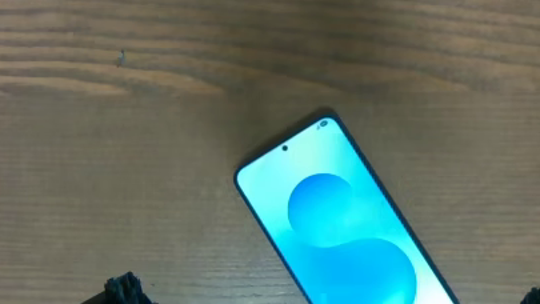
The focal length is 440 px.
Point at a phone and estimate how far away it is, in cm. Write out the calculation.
Position in the image: (370, 280)
Edge pixels: (296, 283), (402, 215)
Span in pixels = √((402 − 296)² + (283 − 215)²) = 126 px
True span ≈ 7.5 cm
Distance = focal length × true span ÷ span in pixels = 440 × 7.5 ÷ 126 = 26.2 cm
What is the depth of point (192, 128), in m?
0.27
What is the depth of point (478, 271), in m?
0.27
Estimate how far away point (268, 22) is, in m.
0.28
